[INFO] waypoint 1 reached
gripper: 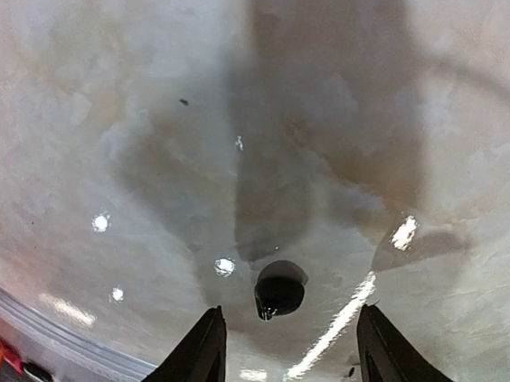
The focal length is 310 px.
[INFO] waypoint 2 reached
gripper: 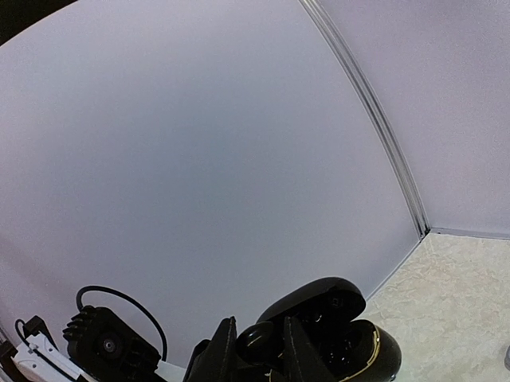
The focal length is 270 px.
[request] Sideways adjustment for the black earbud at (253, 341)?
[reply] Left: 0.2 cm
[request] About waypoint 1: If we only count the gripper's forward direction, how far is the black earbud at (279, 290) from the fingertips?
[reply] 1.5 cm
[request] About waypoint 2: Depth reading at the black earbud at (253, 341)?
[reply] 8.5 cm
